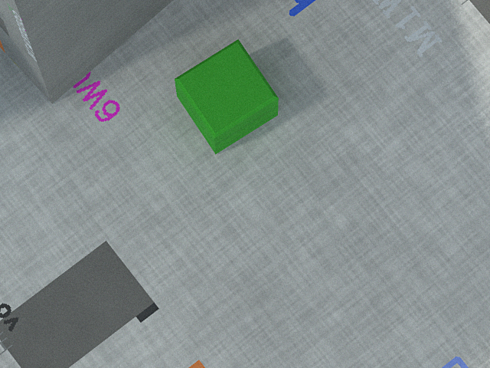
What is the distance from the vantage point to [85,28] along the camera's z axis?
32.22 inches

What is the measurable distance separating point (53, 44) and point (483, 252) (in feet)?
0.684

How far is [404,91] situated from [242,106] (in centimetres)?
8.0

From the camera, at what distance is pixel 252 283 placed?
2.777ft

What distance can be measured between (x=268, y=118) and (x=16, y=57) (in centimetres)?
11.4

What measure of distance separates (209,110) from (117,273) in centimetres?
8.3

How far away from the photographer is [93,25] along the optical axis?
2.701ft

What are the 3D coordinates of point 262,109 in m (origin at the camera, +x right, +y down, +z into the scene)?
(0.008, -0.032, 0.838)

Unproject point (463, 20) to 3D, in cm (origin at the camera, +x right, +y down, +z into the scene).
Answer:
(9.9, -7.4, 87.5)

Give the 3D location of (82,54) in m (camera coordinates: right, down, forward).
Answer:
(-0.071, -0.056, 0.842)

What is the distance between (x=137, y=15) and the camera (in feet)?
2.810

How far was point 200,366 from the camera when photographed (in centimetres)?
83.8

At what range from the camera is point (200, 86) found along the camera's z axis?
837 mm

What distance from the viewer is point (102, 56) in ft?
2.841

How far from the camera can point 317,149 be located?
86.1 cm

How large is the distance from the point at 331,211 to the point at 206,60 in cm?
8.6

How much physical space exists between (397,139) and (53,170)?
0.503ft

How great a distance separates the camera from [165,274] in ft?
2.781
